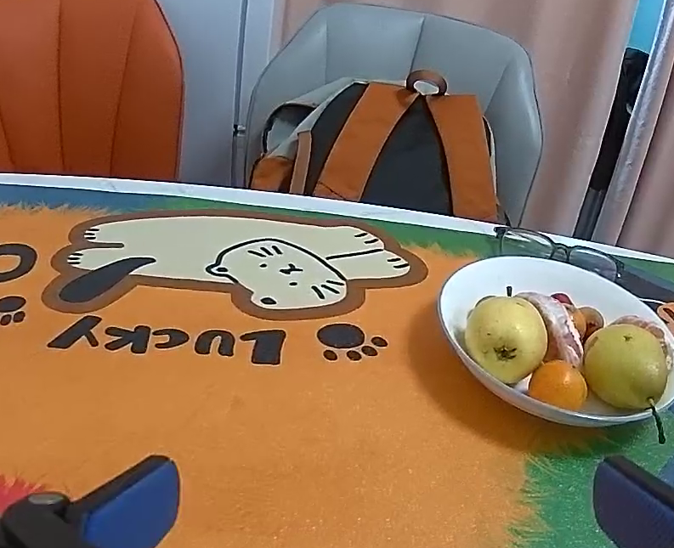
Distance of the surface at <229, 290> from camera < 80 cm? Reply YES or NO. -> YES
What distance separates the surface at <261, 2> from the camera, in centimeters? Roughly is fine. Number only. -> 114
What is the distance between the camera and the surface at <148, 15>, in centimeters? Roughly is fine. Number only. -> 107
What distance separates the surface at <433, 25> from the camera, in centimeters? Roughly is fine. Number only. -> 102
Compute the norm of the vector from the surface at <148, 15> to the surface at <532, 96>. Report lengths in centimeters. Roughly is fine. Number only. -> 70
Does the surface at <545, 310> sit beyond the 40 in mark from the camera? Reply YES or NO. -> NO
